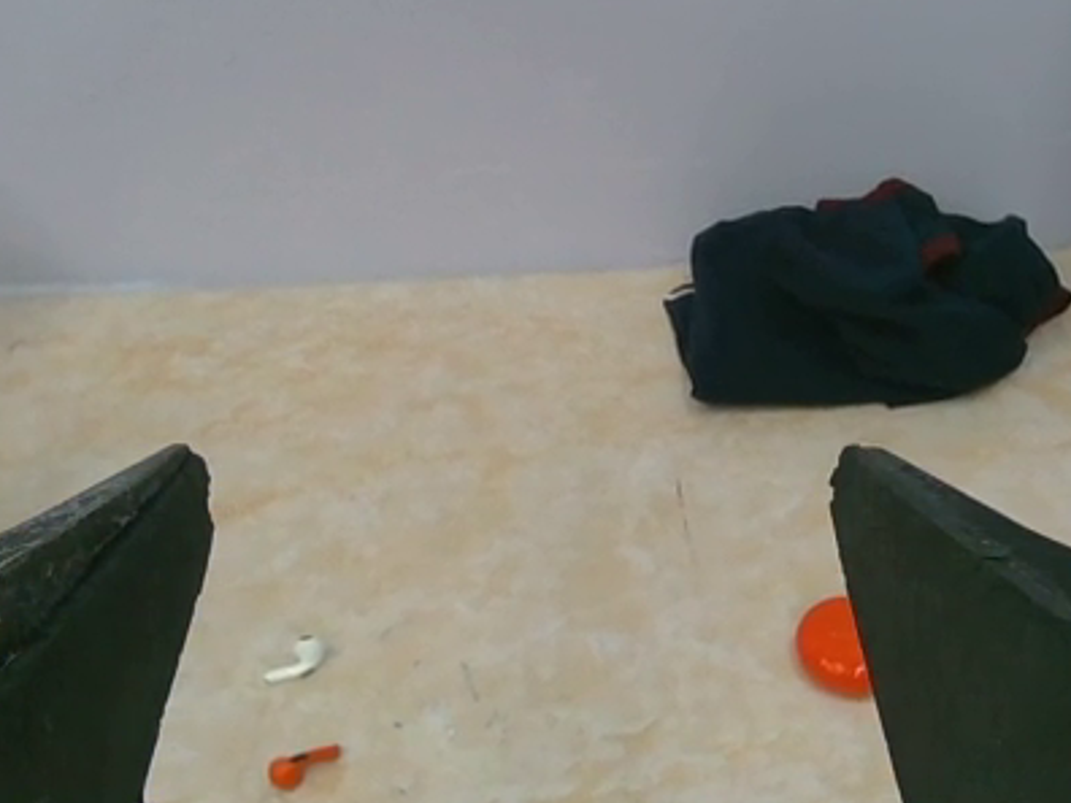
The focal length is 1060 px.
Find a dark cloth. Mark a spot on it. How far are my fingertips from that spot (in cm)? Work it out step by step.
Where the fingertips would meet: at (527, 466), depth ~ 14.9 cm
Dark cloth: at (883, 298), depth ~ 59.6 cm
Ahead = object depth - fingertip depth = 59.6 - 14.9 = 44.7 cm
Right of the fingertips ~ 18.9 cm
Down from the fingertips ~ -3.4 cm
Straight-line distance = sqrt(ahead**2 + right**2 + down**2) = sqrt(44.7**2 + 18.9**2 + (-3.4)**2) = 48.7 cm
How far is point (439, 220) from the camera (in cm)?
80.3
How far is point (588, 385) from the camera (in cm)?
68.9
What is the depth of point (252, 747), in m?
0.492
